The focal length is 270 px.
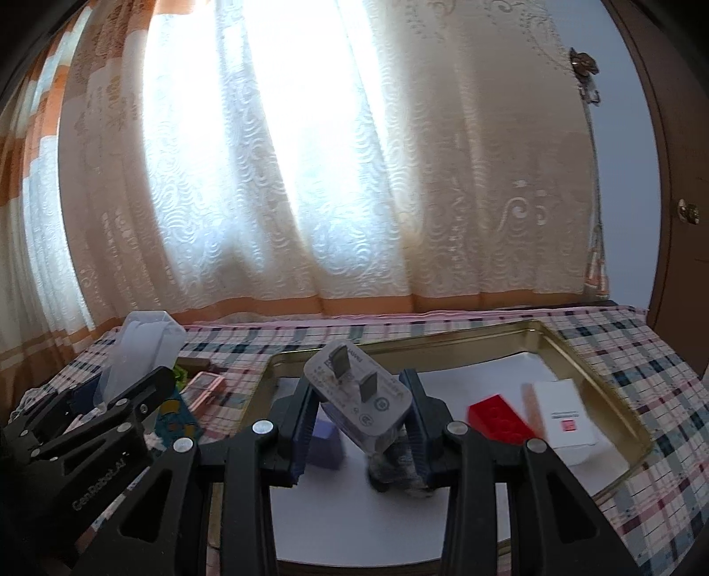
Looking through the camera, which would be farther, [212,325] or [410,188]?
[212,325]

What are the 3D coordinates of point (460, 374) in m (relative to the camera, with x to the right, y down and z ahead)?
(0.105, 0.070, 0.259)

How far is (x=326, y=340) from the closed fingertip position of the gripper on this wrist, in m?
0.251

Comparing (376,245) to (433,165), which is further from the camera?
(376,245)

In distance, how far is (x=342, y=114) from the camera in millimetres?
287

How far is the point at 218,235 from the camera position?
0.434 meters

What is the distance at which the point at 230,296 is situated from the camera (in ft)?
1.574

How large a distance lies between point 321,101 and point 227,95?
5.91 inches

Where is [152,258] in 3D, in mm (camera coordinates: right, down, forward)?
(-403, -93, 417)

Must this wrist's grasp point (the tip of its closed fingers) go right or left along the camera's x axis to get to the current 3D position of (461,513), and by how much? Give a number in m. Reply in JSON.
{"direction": "right", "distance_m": 0.022}

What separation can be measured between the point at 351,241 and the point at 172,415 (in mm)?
305

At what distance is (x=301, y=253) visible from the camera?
15.66 inches

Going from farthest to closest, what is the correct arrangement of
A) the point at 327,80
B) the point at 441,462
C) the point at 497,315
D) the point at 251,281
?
1. the point at 251,281
2. the point at 497,315
3. the point at 327,80
4. the point at 441,462

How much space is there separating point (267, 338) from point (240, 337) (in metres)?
0.052

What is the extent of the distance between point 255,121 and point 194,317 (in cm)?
37.7

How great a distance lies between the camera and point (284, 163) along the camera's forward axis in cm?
33.8

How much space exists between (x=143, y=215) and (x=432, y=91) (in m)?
0.520

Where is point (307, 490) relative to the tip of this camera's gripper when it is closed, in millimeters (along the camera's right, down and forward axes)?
(-38, 99, 35)

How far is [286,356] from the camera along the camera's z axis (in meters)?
0.260

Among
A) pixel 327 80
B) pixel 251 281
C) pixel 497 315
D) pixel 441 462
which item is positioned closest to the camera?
pixel 441 462

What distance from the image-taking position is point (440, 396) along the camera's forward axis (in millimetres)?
237

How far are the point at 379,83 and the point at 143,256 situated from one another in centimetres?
52.4

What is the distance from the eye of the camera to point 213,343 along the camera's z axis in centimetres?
40.1

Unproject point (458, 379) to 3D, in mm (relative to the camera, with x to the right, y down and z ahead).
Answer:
(101, 74, 252)

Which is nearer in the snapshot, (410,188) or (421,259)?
(410,188)

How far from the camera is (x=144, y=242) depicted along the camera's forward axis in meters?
0.399

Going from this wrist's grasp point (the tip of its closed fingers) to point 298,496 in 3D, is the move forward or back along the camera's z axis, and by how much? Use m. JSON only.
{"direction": "forward", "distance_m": 0.030}
